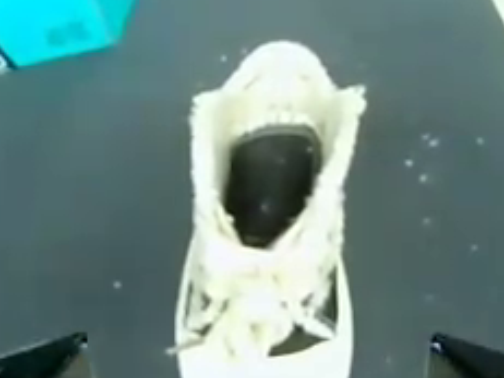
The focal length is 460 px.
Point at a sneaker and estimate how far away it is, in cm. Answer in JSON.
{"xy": [260, 350], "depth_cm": 20.2}
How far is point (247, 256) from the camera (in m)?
0.205
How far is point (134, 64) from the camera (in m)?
0.421
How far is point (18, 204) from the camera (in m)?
0.355
